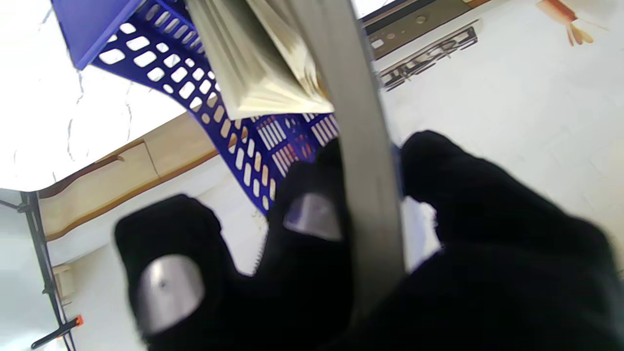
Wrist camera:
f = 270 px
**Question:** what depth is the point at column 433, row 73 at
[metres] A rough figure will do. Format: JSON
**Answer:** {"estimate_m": 0.58}

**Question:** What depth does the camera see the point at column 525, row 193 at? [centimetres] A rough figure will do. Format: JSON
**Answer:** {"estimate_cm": 6}

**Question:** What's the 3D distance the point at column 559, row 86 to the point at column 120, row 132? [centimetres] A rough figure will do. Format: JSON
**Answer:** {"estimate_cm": 79}

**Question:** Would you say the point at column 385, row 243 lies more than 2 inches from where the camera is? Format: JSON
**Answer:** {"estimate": true}

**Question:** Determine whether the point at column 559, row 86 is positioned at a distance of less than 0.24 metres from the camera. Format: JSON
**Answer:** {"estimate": false}

